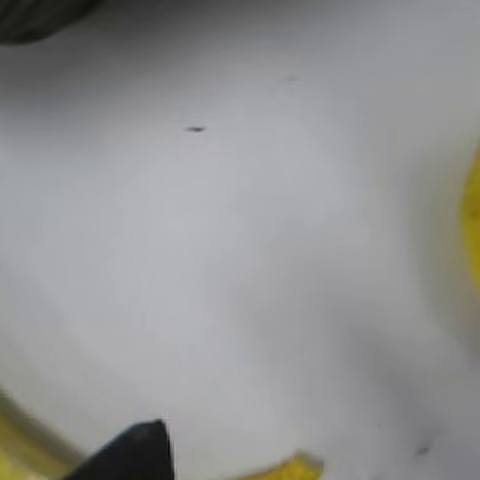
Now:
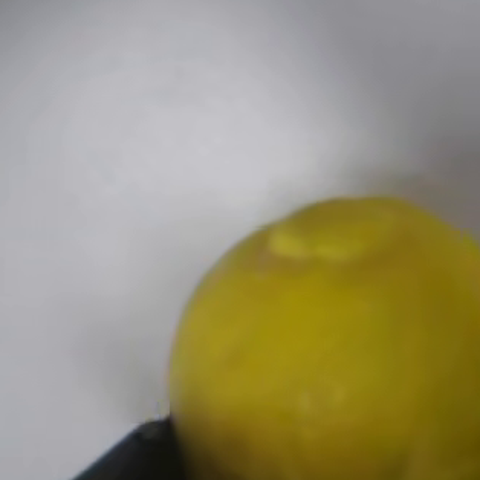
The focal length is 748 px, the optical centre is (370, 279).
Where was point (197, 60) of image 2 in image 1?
[465, 60]
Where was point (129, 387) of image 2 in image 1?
[407, 234]
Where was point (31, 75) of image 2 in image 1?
[382, 62]
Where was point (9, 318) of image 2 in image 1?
[351, 189]
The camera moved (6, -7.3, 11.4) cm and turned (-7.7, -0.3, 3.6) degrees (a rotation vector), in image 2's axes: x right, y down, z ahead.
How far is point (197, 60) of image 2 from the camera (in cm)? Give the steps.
Match in image 1: (465, 60)
Lens distortion: small
Corrected for the turn = (465, 60) rotated by (7.7, 0.3, -3.6) degrees = (456, -61)
Parallax in x = 456 - 197 = 259 px
Pixels from centre = 456 - 370 = 86 px
Depth = (focal length * move right - pixels from centre * move ahead) / parallax = (748 * 6 - 86 * 11.4) / 259 = (4488 - 980.4) / 259 = 3507.6 / 259 = 13.5 cm
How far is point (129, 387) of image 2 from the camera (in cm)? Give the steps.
Match in image 1: (407, 234)
Lens distortion: small
Corrected for the turn = (407, 234) rotated by (7.7, 0.3, -3.6) degrees = (405, 129)
Parallax in x = 405 - 129 = 276 px
Pixels from centre = 405 - 370 = 35 px
Depth = (focal length * move right - pixels from centre * move ahead) / parallax = (748 * 6 - 35 * 11.4) / 276 = (4488 - 399) / 276 = 4089 / 276 = 14.8 cm
